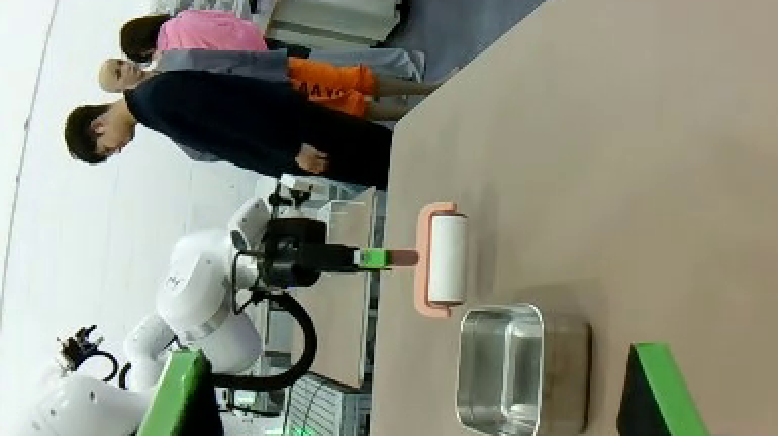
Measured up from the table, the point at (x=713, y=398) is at zero centimetres.
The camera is thirty-seven centimetres above the table.
